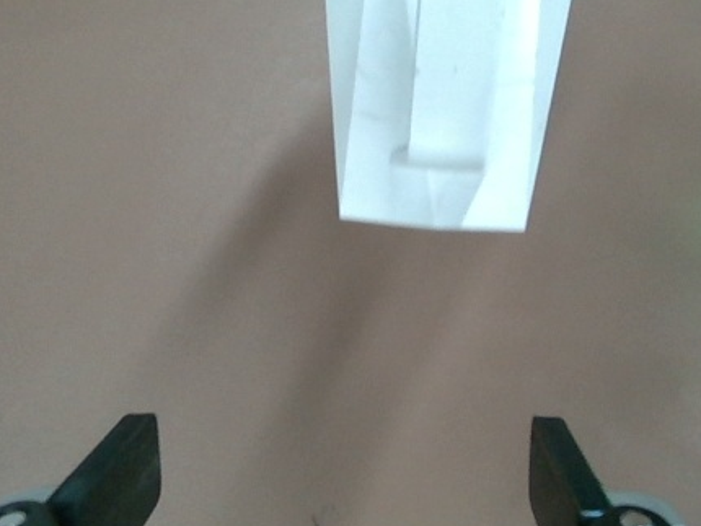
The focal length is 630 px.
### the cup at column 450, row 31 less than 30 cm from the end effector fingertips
yes

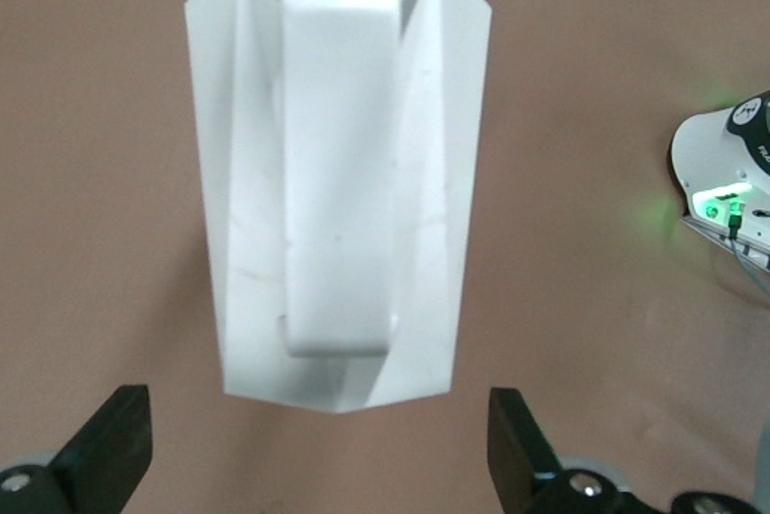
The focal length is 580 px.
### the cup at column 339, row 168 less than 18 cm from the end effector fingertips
yes

